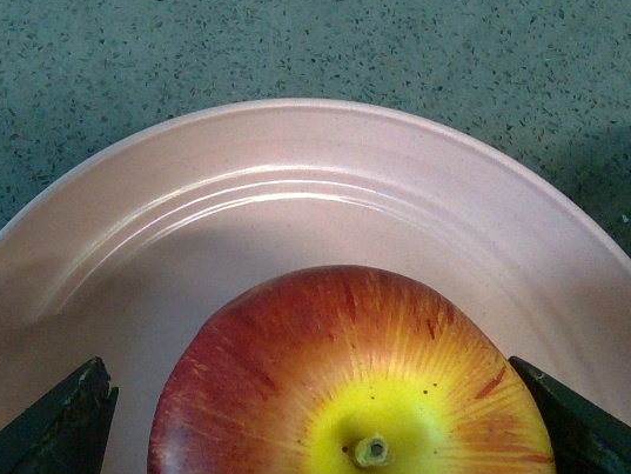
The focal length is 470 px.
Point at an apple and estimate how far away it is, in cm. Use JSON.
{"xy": [349, 412], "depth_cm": 7.3}
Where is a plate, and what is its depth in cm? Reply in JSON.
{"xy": [230, 200], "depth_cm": 14.7}
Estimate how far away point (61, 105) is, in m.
0.170
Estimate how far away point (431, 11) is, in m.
0.199
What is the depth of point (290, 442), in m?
0.071
